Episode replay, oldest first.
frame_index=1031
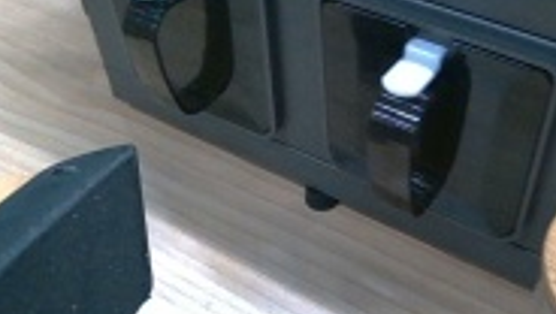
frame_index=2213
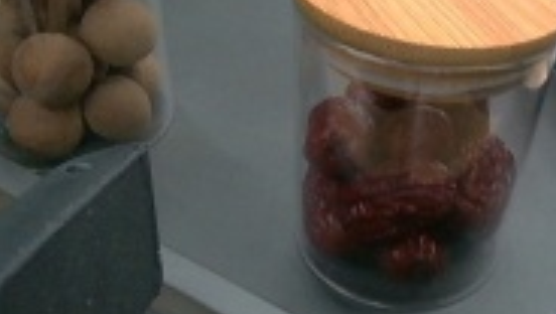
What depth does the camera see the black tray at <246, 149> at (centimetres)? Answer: 21.5cm
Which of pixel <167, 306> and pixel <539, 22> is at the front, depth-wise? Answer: pixel <539, 22>
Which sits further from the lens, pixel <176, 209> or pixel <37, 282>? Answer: pixel <176, 209>
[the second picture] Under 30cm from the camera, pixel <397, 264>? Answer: yes
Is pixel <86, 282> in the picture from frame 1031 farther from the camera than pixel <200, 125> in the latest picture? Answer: no
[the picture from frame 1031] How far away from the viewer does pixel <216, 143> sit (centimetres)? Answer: 29.5cm
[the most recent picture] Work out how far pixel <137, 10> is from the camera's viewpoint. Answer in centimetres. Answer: 19.1cm
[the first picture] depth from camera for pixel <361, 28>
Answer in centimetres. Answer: 19.2cm
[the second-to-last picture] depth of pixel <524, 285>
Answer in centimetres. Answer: 22.6cm
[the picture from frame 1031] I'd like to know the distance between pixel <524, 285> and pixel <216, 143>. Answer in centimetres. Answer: 14.3cm
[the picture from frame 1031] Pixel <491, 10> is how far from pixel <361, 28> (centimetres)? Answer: 4.1cm
